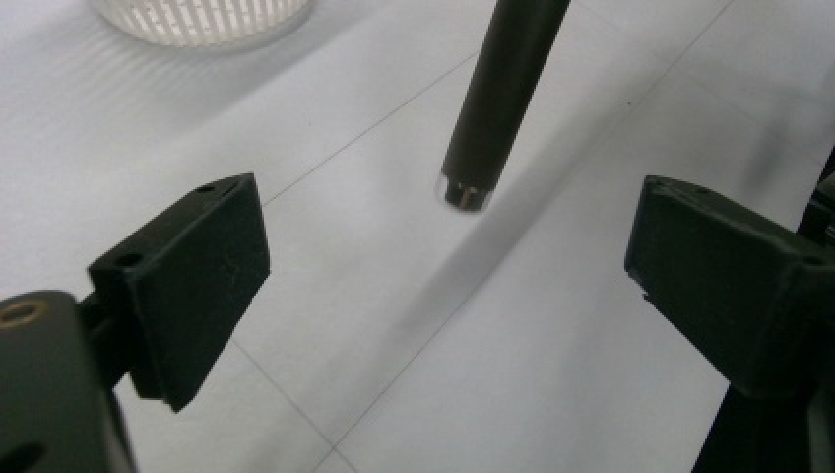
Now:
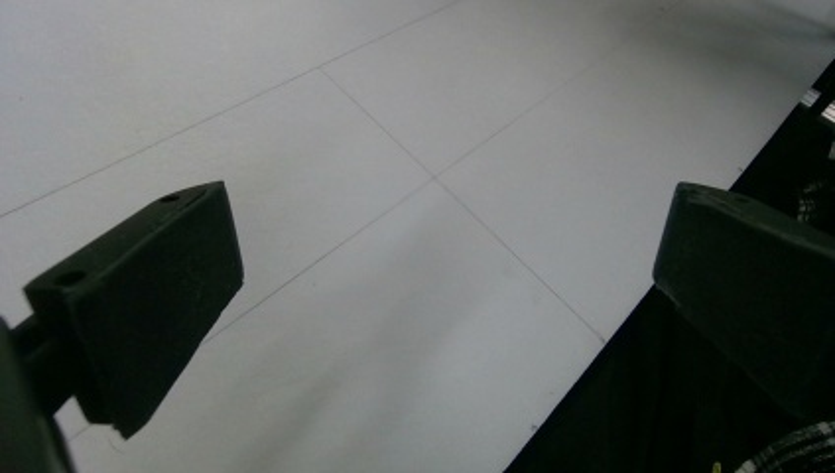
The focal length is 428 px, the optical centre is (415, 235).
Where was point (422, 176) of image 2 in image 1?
[318, 445]
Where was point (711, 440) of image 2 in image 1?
out of view
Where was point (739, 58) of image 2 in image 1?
[727, 162]
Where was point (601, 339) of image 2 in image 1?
out of view
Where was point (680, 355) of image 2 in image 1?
out of view
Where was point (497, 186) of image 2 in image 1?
[425, 441]
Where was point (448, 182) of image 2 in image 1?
[355, 448]
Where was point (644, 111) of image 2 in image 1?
[619, 269]
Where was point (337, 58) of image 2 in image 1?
hidden
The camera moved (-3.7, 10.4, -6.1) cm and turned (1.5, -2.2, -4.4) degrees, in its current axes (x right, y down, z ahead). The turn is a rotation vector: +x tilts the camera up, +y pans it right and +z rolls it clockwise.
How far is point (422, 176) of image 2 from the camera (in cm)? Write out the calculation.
Same point in image 1: (318, 445)
Lens distortion: small
Without the rotation = (318, 445) rotated by (-1.5, 2.2, 4.4) degrees = (318, 450)
Disparity in y = 450 − 176 = 274 px
Pixels from centre = 450 − 235 = 215 px
Depth = (focal length × move down − pixels from centre × move ahead) ÷ disparity = (428 × 10.4 − 215 × (-6.1)) ÷ 274 = (4451.2 − (-1311.5)) ÷ 274 = 5762.7 ÷ 274 = 21.0 cm
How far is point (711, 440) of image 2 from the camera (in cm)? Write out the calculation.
Same point in image 1: out of view, so can't triangulate
Depth ≈ 18.8 cm
